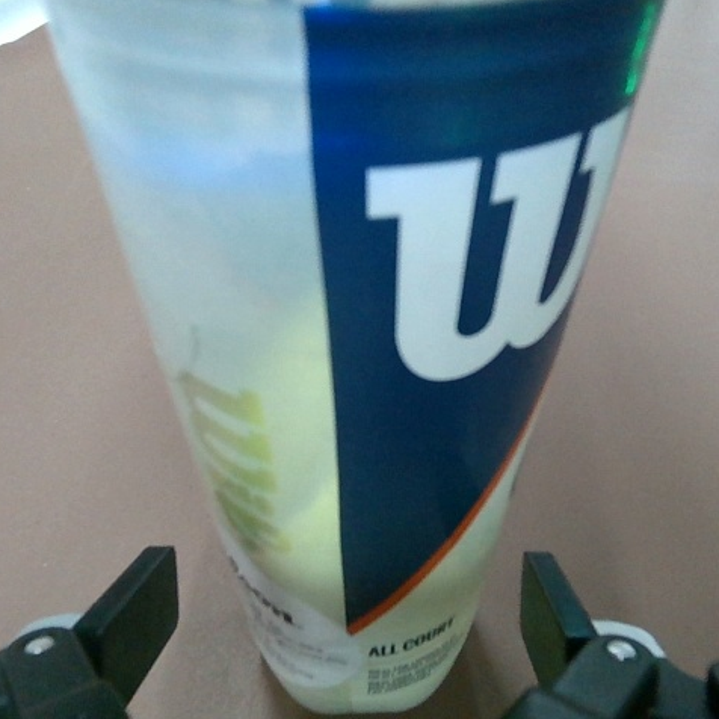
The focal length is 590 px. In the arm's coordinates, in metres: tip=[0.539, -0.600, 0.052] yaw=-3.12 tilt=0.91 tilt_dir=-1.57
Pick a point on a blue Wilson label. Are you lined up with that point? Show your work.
Blue Wilson label: pixel (467, 126)
Where the gripper would land if lowered straight down: (355, 660)
Error right in the image: about 0.016 m
Error up in the image: about -0.023 m (measured parallel to the ground, though from here the point appears above the landing spot)
Image right, in the arm's axes = (cos(yaw), sin(yaw)) = (cos(-3.12), sin(-3.12)) = (-1.000, -0.022)
Image up, in the arm's axes = (-sin(yaw), cos(yaw)) = (0.022, -1.000)
Move = error right * image right + error up * image up = 0.016 * (-1.000, -0.022) + (-0.023) * (0.022, -1.000) = (-0.017, 0.023) m
New position = tip + move = (0.539, -0.600) + (-0.017, 0.023) = (0.522, -0.577) m
Distance to move = sqrt((-0.017)^2 + 0.023^2) = 0.029 m
Lined up (within 0.02 m)? 0.029 >= 0.02, so no
